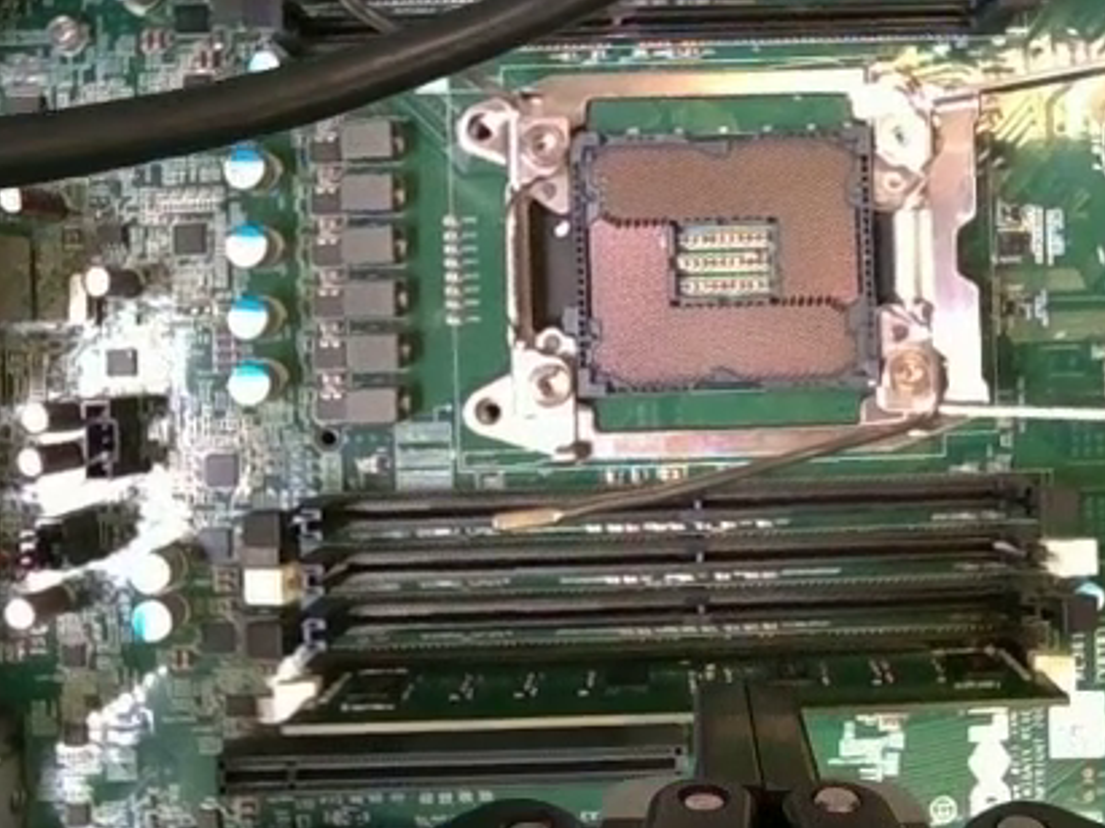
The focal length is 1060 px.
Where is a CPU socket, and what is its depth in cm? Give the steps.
Location: (711, 259)
Edge pixels: (505, 269), (956, 257)
Size in pixels = √((956 - 505)² + (269 - 257)²) = 451 px
Physical size ≈ 8.6 cm
Depth = focal length × physical size / size in pixels = 1060 × 8.6 / 451 = 20.2 cm
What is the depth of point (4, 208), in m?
0.206
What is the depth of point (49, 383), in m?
0.210
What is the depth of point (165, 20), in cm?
21.2
